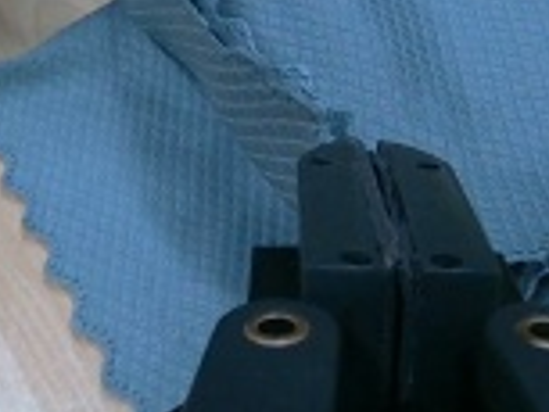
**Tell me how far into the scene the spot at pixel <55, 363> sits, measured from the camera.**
14.5 cm

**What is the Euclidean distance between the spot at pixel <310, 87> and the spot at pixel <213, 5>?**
2.8 cm

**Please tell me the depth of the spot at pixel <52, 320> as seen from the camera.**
15.1 cm

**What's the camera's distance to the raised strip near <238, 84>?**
14.8 cm

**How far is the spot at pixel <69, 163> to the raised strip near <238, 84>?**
4.6 cm

